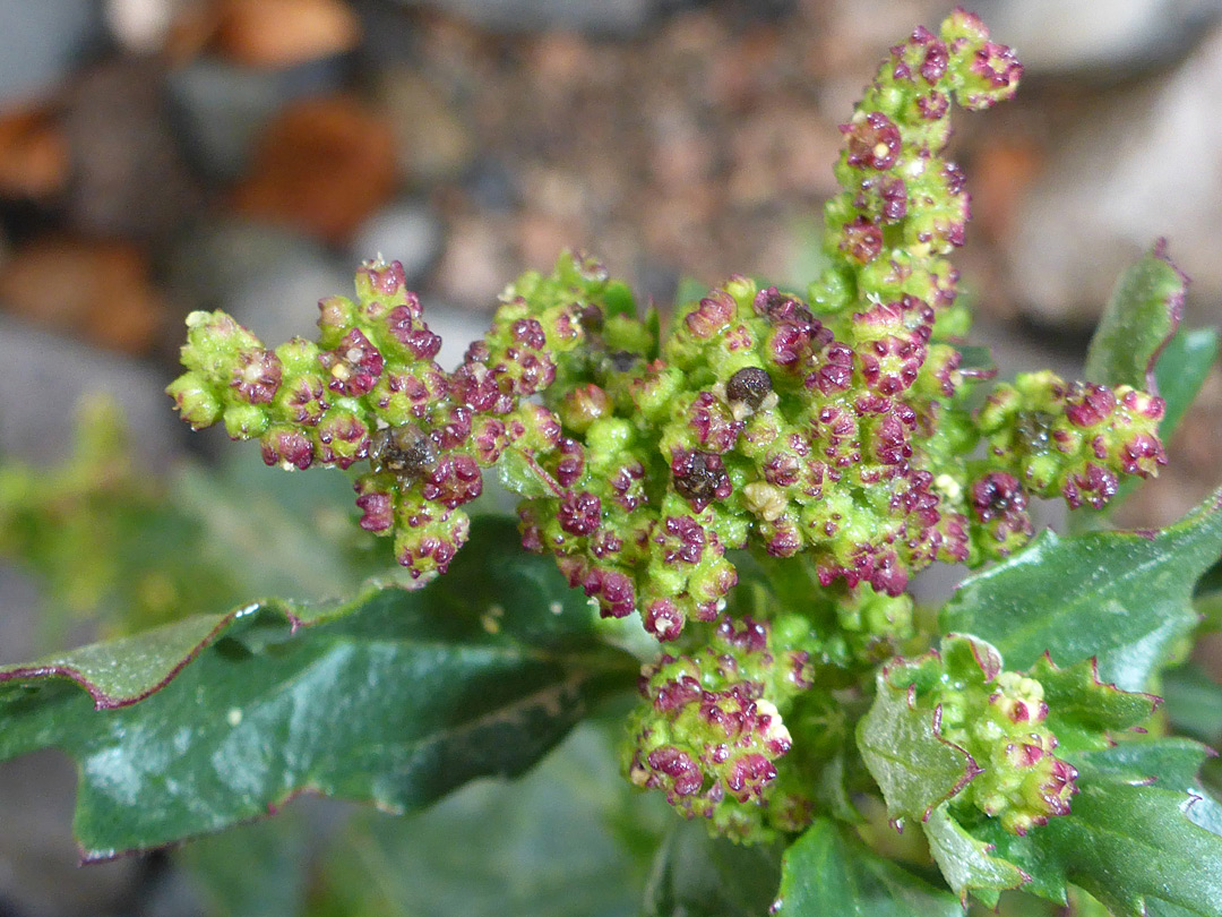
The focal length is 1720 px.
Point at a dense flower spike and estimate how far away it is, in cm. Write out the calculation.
Position in the image: (733, 466)
Opposite edges: (183, 378), (1151, 473)
Apparent size = √((1151 - 183)² + (473 - 378)²) = 973 px
Real size ≈ 2.3 cm
Depth = focal length · real size / apparent size = 1720 · 2.3 / 973 = 4.1 cm
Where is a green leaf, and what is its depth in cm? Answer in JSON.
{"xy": [911, 752], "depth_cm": 4.1}
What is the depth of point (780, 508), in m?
0.040
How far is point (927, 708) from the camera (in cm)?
4.1
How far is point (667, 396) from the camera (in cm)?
4.1
